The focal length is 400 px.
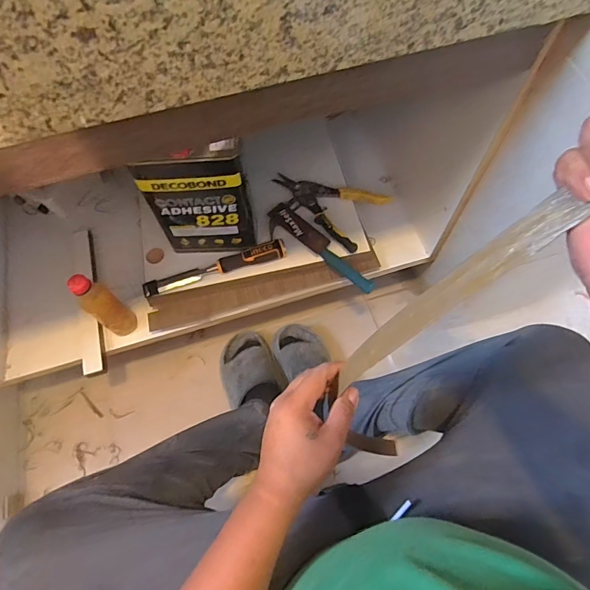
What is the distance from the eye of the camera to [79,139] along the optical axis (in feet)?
1.238

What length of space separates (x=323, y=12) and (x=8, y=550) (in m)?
0.589

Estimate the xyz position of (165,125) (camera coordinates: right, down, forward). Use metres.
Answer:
(-0.125, -0.165, 0.391)

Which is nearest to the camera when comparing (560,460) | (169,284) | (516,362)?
(560,460)

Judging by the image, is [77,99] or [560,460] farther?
[560,460]

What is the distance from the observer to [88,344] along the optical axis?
0.748m

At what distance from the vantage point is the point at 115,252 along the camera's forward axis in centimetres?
92.0

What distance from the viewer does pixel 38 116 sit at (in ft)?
1.010

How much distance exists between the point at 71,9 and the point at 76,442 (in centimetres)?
81.3

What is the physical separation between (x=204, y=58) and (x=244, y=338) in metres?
0.627

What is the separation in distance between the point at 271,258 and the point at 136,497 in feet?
1.471

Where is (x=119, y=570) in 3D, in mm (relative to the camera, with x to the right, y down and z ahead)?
(-181, 285, 417)

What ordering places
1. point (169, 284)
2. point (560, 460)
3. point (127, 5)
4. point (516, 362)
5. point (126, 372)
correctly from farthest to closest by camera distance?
point (126, 372)
point (169, 284)
point (516, 362)
point (560, 460)
point (127, 5)

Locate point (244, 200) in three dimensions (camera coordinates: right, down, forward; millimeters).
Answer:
(-85, -160, 685)

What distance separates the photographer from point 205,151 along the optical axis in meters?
0.595

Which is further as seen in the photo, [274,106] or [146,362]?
[146,362]

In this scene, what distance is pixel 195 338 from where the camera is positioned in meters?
0.914

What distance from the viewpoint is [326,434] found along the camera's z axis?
1.238 feet

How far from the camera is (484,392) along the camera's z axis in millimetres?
552

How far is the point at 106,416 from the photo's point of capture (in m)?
0.854

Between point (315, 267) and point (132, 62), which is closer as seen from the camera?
point (132, 62)

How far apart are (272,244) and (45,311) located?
1.512ft

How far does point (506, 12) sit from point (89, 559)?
0.650 metres
